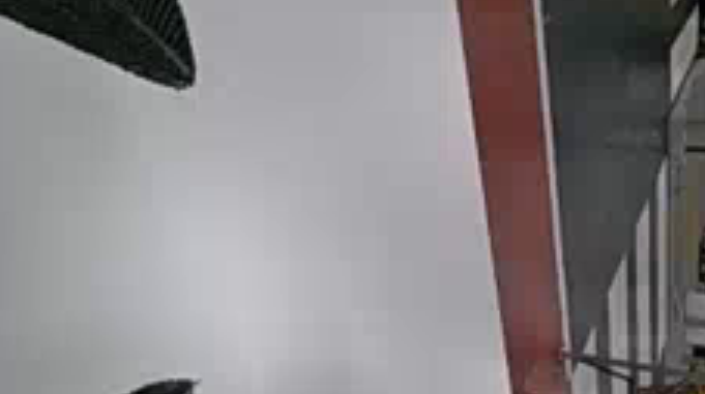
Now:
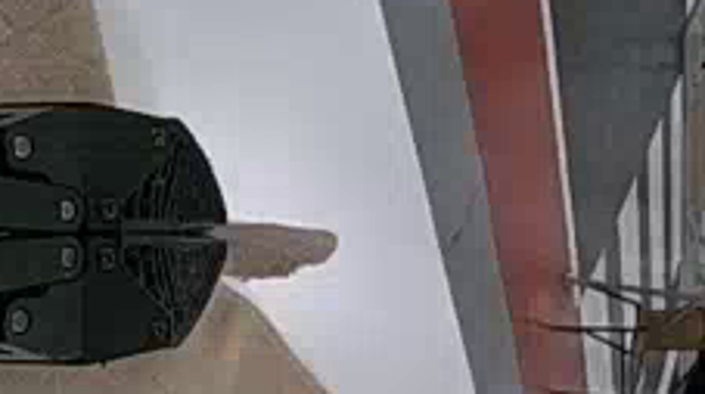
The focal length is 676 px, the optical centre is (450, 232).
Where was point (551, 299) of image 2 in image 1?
[545, 372]
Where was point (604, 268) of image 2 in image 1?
[594, 343]
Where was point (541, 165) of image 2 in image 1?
[538, 239]
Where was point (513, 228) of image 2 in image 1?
[511, 299]
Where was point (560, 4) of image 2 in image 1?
[557, 85]
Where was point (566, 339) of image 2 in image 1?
out of view
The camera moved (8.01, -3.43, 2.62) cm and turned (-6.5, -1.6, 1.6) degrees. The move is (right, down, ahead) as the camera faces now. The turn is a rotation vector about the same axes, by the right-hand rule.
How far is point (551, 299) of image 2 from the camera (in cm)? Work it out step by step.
In image 1: (545, 372)
Lens distortion: small
Corrected for the turn = (545, 372) rotated by (6.5, 1.6, -1.6) degrees = (565, 291)
Shift in x = 565 - 551 = 14 px
Pixels from centre = 565 - 450 = 115 px
Depth = (focal length × move right - pixels from centre × move ahead) / shift = (676 × 8.01 - 115 × 2.62) / 14 = (5414.76 - 301.3) / 14 = 5113.46 / 14 = 365.2 cm
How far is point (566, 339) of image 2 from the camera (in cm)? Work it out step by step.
In image 1: out of view, so can't triangulate
Depth by eye ≈ 398.4 cm
